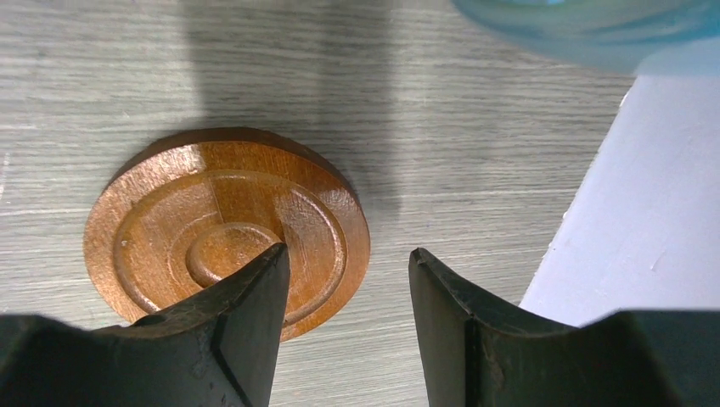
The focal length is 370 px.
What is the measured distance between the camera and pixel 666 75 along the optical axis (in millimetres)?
151

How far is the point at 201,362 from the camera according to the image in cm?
6.5

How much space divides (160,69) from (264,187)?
0.049m

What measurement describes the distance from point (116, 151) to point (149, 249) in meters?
0.037

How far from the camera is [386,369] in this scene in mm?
238

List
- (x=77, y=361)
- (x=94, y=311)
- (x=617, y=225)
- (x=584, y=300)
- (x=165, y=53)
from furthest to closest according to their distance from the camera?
(x=584, y=300) > (x=617, y=225) > (x=94, y=311) > (x=165, y=53) > (x=77, y=361)

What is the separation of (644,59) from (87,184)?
8.51 inches

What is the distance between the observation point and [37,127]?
0.114 meters

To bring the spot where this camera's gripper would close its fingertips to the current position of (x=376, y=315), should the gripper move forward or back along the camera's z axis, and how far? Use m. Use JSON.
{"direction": "forward", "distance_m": 0.054}

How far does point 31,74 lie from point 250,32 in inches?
2.52

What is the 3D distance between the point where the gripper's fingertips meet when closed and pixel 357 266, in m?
0.015

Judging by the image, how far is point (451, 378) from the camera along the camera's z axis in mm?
84

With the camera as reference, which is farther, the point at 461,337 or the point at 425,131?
the point at 425,131

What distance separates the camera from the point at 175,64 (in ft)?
0.368

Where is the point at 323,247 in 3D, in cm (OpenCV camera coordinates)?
(-1.3, 1.6, 15.1)

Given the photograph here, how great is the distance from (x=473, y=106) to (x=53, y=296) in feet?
0.618

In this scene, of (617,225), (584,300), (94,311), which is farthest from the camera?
(584,300)

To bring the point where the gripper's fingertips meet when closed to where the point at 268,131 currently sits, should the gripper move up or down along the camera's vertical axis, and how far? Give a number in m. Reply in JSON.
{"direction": "up", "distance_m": 0.045}

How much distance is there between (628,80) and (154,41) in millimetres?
176

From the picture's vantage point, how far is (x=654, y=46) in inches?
5.60

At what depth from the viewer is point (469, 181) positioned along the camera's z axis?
0.162 meters

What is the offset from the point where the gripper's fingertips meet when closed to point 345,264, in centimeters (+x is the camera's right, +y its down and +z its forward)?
(-0.1, 0.6, 0.9)

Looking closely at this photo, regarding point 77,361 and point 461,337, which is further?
point 461,337

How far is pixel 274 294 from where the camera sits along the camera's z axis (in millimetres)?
122

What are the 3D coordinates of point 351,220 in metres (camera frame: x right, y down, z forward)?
(-0.002, 0.005, 0.148)

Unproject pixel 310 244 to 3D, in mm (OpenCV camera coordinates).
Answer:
(-18, 15, 149)
